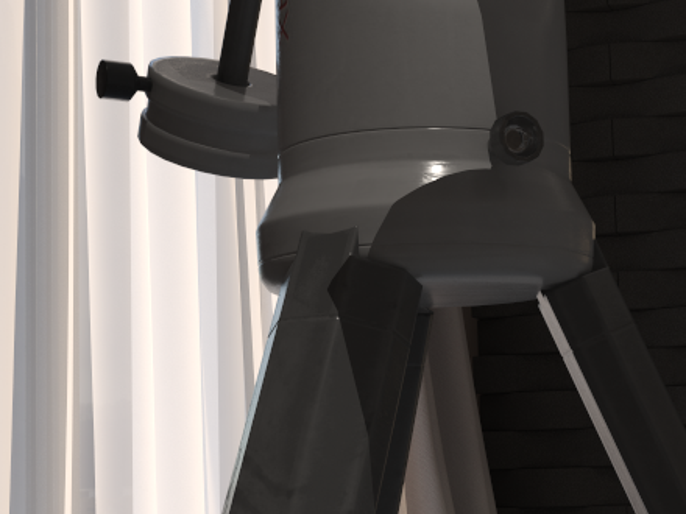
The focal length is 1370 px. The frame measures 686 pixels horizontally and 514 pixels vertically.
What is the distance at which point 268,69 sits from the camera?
2471mm

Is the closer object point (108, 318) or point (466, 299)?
point (466, 299)

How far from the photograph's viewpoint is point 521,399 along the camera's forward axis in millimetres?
3525

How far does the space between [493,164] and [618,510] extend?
124 inches

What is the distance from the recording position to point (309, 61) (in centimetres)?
40

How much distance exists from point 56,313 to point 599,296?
1293 millimetres

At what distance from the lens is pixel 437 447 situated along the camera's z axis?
10.3 ft

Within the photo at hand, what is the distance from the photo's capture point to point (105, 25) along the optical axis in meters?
1.79

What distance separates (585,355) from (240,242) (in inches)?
75.4

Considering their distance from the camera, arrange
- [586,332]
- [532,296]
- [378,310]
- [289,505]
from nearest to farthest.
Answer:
[289,505] → [378,310] → [586,332] → [532,296]

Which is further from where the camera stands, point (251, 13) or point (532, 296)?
point (251, 13)

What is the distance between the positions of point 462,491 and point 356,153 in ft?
9.67

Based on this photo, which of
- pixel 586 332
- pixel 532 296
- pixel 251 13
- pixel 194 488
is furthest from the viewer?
pixel 194 488

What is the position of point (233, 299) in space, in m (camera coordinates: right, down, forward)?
(-0.16, 0.07, 2.12)

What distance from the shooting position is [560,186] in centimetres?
40

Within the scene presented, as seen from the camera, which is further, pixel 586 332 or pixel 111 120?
pixel 111 120

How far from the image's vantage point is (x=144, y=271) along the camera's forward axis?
1.78 m

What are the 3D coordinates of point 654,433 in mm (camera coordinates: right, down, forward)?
(90, 51, 389)

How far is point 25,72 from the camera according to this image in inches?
65.0

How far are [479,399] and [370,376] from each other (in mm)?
3334

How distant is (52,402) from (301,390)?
1300 mm

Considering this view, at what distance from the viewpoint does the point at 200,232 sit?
211 cm

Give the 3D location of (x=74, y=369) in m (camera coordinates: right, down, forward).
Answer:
(-0.32, 0.14, 1.72)
